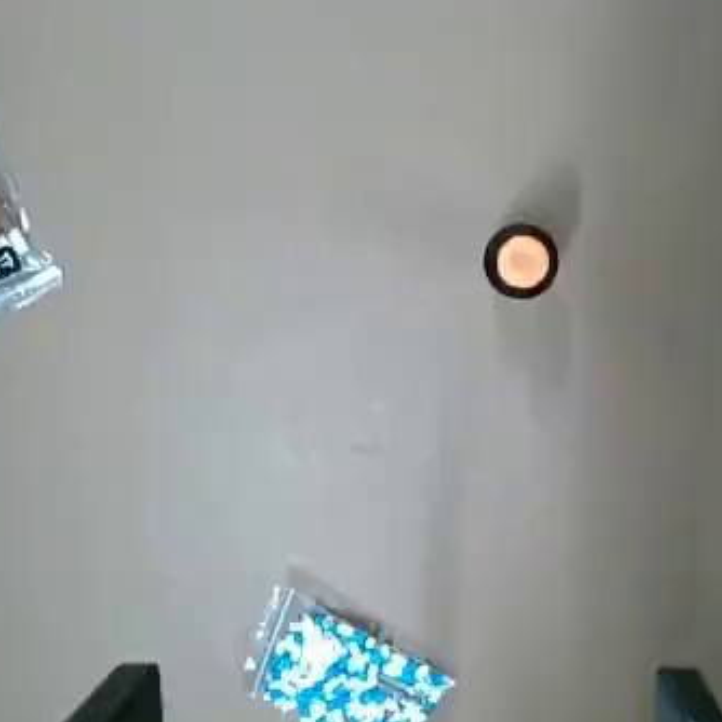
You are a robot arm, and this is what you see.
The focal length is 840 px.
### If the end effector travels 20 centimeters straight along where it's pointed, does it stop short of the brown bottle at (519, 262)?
Yes.

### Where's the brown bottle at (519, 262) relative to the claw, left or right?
Right.

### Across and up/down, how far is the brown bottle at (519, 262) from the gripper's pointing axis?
3.8 centimeters to the right and 9.2 centimeters up.

